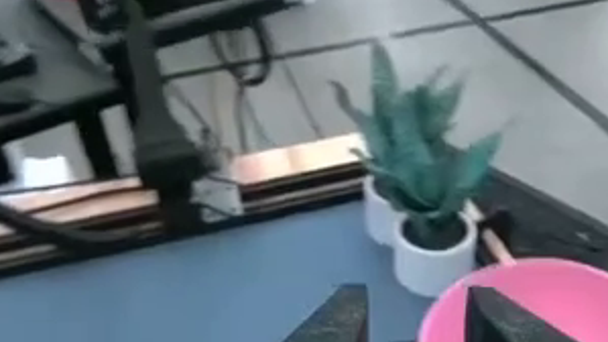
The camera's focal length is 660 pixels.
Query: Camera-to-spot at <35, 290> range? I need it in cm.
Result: It's about 90.9 centimeters away.
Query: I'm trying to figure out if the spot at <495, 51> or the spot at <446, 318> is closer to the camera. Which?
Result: The spot at <446, 318> is nearer.
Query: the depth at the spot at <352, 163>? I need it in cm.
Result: 107.4 centimeters.
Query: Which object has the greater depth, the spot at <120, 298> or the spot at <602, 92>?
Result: It would be the spot at <602, 92>.
